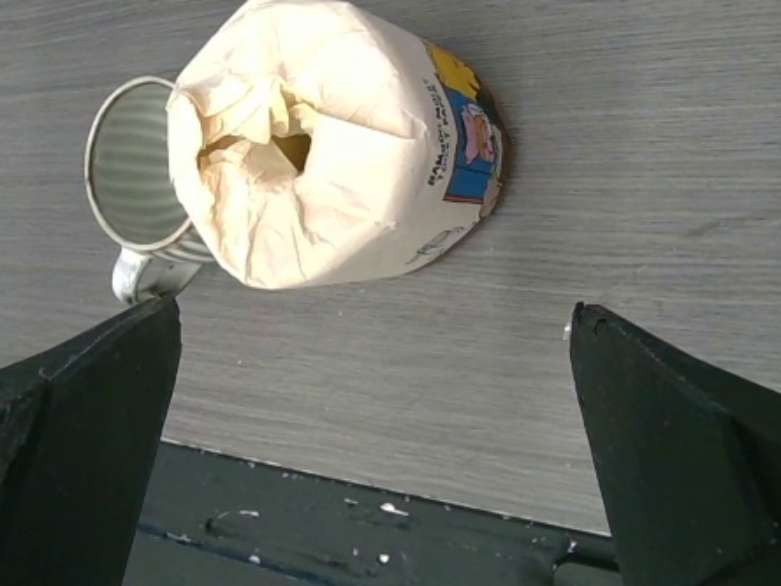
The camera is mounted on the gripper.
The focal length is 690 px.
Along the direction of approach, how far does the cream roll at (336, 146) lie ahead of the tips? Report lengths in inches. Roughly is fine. The cream roll at (336, 146): 4in.
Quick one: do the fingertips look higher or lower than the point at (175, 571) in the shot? The fingertips are higher in the shot.
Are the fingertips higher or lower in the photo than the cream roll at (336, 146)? The fingertips are lower in the photo.
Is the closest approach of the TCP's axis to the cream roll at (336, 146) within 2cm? No.
